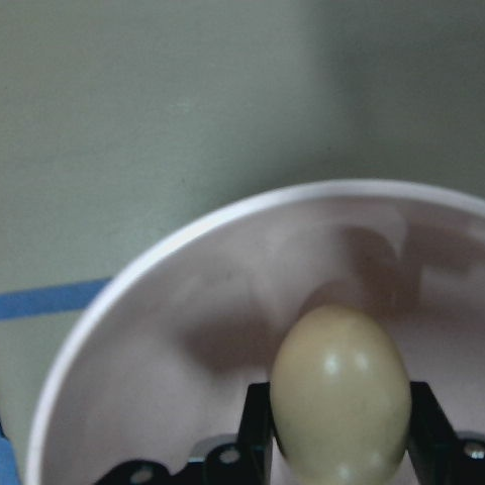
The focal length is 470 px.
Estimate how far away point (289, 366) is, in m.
0.137
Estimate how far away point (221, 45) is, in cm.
15.8
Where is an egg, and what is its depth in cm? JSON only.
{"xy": [340, 396], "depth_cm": 12.9}
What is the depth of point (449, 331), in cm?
16.0
